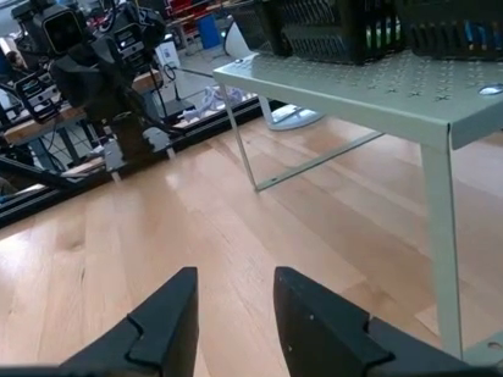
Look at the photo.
left/right distance from the fingertips to the small black basket located at (266, 37) My estimate is 5 cm right.
Along the gripper's axis, how far is the small black basket located at (266, 37) ahead of the jaws? About 30 cm.
What vertical correction in the tool frame aligns the tool tip with the small black basket located at (266, 37)? Target offset 8 cm up.
